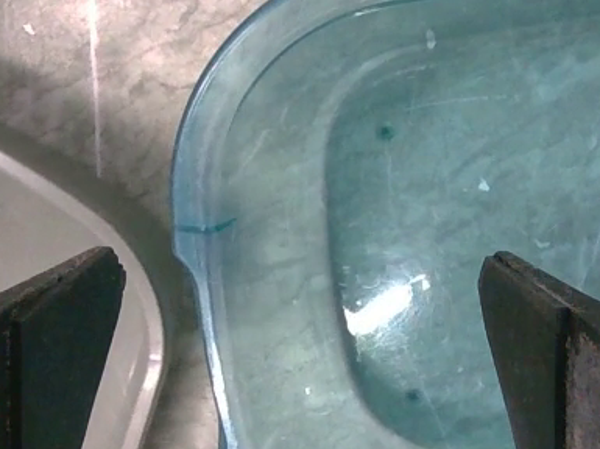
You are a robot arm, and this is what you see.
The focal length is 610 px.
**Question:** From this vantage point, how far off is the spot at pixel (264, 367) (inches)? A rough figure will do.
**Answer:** 12 inches

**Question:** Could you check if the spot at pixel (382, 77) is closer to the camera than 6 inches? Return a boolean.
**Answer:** false

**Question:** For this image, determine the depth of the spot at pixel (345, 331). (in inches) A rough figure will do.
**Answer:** 12 inches

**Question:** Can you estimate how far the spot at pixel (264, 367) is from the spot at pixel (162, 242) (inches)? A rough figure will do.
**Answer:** 3 inches

